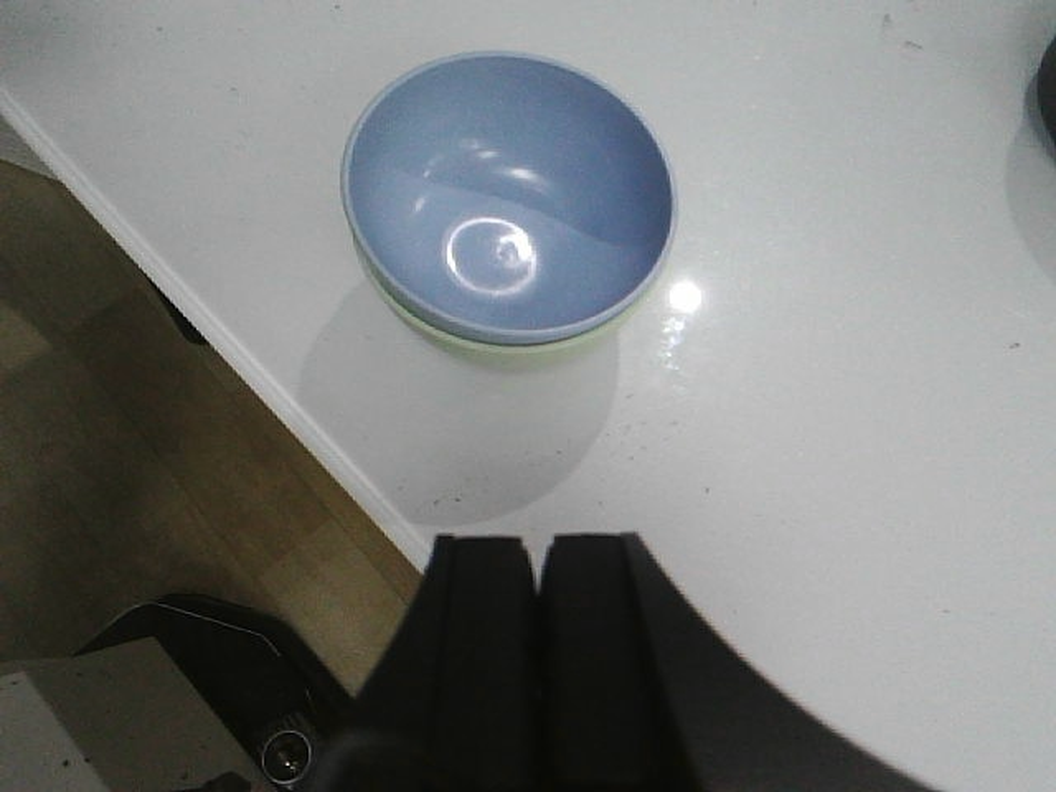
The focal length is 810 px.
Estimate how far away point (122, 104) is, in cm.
42.6
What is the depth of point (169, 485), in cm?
112.5
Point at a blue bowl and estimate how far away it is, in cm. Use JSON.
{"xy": [507, 188], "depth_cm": 38.3}
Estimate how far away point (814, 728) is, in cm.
7.4
